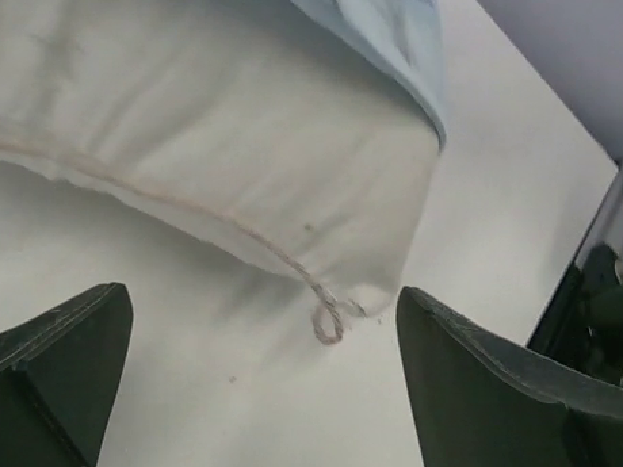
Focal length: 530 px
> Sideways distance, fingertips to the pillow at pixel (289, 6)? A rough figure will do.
right: 7 mm
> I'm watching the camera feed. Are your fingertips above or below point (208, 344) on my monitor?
above
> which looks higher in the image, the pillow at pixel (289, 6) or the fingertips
the pillow at pixel (289, 6)
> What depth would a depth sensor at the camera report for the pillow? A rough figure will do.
approx. 163 mm
